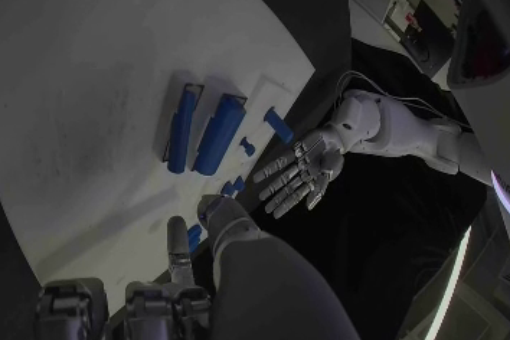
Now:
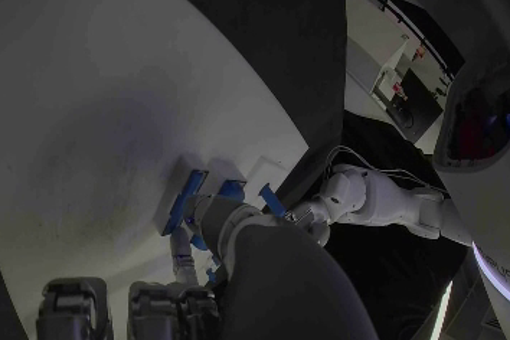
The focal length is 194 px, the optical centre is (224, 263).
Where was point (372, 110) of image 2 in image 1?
[385, 40]
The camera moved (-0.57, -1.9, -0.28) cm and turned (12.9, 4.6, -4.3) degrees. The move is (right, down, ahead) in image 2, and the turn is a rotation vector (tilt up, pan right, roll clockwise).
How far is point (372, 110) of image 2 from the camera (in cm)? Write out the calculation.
In image 1: (385, 40)
Lens distortion: too large to triangulate
Depth by eye ≈ 102.6 cm
